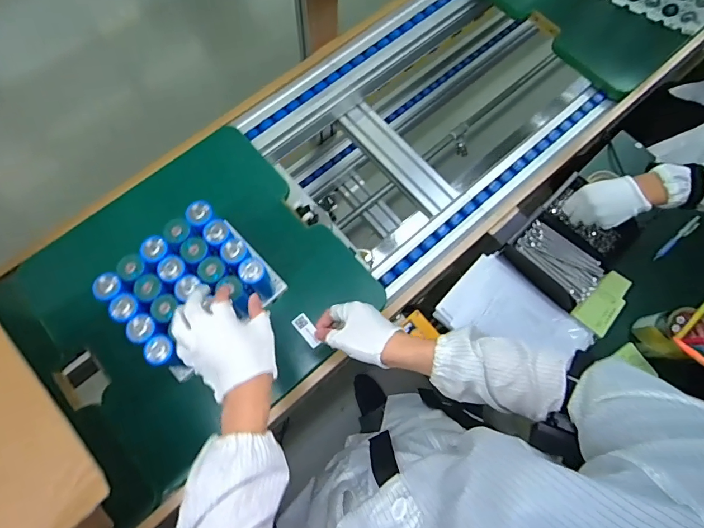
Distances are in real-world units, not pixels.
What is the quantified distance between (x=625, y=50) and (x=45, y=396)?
1.383m

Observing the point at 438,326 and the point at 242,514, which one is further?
the point at 438,326

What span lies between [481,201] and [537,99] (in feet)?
3.392

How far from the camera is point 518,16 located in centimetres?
114.9

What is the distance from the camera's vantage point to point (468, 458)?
0.391m

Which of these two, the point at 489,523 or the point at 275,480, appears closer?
the point at 489,523

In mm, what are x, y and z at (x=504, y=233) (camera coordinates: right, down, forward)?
(298, -60, 833)

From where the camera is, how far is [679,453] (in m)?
0.295

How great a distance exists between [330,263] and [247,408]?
0.401 m

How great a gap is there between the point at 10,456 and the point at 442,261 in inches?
27.98

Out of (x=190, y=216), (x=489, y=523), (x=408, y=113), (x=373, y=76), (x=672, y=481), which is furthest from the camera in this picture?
(x=408, y=113)

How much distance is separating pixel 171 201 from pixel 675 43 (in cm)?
123.9

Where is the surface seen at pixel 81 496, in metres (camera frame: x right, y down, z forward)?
(-0.289, 0.248, 0.445)

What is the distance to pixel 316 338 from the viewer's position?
22.87 inches

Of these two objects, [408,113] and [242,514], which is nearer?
[242,514]

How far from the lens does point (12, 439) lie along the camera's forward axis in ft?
1.516

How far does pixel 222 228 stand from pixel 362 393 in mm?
1041

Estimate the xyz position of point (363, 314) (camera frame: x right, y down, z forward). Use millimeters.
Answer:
(15, 66, 555)

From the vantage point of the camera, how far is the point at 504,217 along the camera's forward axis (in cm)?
86.1

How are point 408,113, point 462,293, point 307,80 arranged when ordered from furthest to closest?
point 408,113, point 307,80, point 462,293

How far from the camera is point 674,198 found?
0.699 m

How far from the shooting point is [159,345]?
59.6 centimetres

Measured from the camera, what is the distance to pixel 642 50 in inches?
42.04
